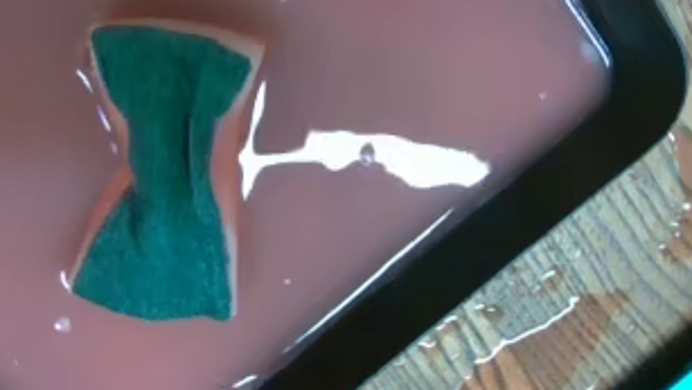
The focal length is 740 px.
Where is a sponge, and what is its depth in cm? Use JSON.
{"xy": [174, 68], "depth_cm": 21.0}
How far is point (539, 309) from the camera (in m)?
0.293
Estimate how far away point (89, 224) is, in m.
0.240
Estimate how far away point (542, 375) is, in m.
0.301
